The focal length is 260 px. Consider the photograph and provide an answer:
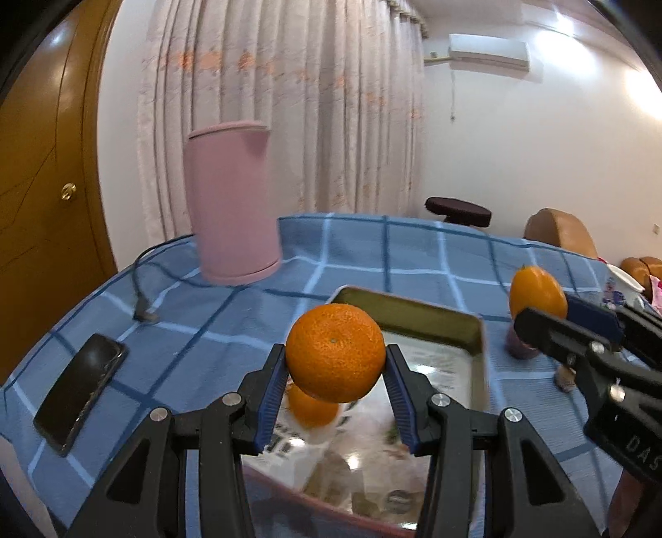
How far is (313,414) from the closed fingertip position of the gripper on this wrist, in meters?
0.06

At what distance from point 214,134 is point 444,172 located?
8.495 ft

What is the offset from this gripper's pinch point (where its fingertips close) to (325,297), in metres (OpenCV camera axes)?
(-0.010, -0.019, 0.194)

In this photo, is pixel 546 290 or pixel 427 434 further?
pixel 546 290

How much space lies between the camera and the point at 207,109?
0.70 m

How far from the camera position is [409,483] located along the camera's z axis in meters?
0.13

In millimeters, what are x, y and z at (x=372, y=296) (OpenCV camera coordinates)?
(40, 11, 257)

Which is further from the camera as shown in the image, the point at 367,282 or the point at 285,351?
the point at 367,282

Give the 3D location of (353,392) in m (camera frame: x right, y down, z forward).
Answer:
(0.008, 0.044, 0.098)

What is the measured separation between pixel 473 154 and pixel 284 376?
9.006ft

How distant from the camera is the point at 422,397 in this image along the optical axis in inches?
3.12

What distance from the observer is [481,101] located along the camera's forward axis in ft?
5.55

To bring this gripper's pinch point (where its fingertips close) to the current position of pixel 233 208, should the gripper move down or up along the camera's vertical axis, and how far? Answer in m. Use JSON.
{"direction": "up", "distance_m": 0.137}

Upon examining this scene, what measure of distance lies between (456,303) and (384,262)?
5.60 inches

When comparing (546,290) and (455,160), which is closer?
(546,290)

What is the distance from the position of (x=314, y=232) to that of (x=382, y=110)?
5.516 ft

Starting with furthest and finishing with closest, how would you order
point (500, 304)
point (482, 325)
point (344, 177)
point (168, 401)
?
point (344, 177) > point (500, 304) > point (482, 325) > point (168, 401)

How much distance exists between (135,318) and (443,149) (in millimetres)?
2765

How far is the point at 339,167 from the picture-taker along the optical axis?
53.27 inches

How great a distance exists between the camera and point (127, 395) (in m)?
0.16

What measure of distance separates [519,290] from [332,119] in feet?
4.67

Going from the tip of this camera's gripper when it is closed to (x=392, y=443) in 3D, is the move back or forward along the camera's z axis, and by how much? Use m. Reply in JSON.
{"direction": "forward", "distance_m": 0.026}

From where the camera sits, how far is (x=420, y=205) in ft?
8.21

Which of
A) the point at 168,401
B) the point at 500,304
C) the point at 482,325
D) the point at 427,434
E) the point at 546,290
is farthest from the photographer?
the point at 500,304

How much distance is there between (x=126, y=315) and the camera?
0.826ft

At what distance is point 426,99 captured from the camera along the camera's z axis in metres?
1.98

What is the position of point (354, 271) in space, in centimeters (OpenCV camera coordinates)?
(3.3, -2.2, 39.6)
